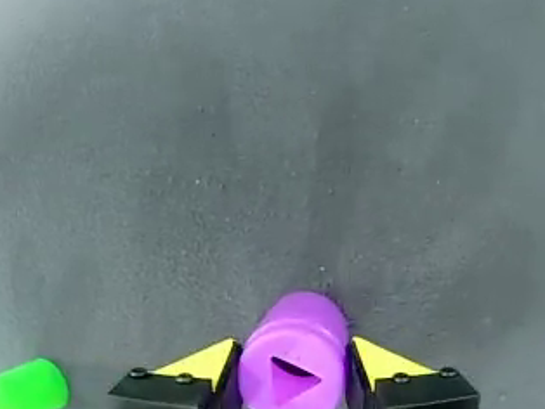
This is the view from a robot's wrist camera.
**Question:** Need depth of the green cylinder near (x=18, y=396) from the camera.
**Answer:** The camera is 11.5 centimeters from the green cylinder near (x=18, y=396).

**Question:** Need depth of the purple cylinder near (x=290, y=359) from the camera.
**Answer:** The camera is 8.1 centimeters from the purple cylinder near (x=290, y=359).

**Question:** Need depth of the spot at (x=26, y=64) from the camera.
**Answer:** The camera is 17.9 centimeters from the spot at (x=26, y=64).

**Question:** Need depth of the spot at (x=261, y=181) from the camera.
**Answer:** The camera is 14.8 centimeters from the spot at (x=261, y=181).

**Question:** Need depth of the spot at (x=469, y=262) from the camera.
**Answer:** The camera is 13.1 centimeters from the spot at (x=469, y=262).

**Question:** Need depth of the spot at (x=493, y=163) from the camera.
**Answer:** The camera is 13.4 centimeters from the spot at (x=493, y=163).

